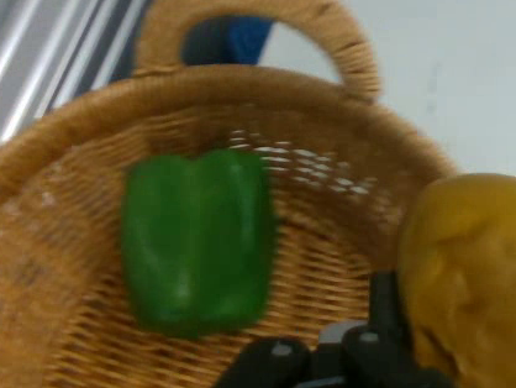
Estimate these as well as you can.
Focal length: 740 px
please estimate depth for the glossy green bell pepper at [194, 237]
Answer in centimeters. 30.2 centimeters
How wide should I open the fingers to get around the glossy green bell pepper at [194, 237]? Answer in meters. 0.062 meters
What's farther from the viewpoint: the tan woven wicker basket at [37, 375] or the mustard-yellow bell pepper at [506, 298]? the tan woven wicker basket
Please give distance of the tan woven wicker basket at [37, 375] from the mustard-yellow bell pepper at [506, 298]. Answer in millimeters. 279 millimeters
